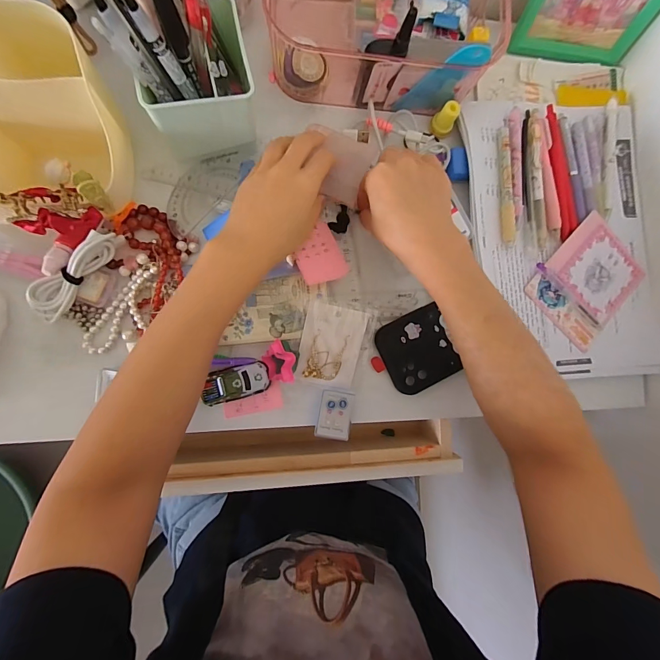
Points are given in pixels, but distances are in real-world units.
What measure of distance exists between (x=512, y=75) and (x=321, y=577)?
52.9cm

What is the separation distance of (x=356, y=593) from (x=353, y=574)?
1.8 centimetres

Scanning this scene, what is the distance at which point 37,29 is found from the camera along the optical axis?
0.868 ft

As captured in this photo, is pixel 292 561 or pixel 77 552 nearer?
pixel 77 552

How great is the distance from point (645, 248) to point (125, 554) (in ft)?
1.85

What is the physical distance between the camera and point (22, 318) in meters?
0.31

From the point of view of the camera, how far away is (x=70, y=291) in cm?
30.4

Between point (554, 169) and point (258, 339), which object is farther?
point (554, 169)

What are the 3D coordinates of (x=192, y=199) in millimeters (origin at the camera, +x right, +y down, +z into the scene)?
(-131, -124, 331)

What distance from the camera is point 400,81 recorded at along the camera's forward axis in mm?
333

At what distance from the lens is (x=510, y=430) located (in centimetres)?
27.4

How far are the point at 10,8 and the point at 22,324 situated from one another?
237 mm

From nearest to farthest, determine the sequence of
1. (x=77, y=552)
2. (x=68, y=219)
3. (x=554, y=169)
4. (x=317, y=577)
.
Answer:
1. (x=77, y=552)
2. (x=317, y=577)
3. (x=68, y=219)
4. (x=554, y=169)

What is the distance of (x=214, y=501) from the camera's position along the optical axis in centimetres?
45.6

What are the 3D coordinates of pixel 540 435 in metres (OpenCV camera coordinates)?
(0.155, 0.077, 0.256)

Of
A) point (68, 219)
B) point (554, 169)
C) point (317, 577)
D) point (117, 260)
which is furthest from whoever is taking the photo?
point (554, 169)

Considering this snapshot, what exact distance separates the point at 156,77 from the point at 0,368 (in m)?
0.28

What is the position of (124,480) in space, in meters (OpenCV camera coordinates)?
(-0.136, 0.099, 0.229)

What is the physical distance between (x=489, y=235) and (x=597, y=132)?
18.7cm

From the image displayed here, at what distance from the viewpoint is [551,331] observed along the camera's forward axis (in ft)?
1.20

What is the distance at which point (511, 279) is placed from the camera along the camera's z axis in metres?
0.36

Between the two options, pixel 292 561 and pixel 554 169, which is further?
pixel 554 169

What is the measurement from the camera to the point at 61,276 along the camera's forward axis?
29.6cm
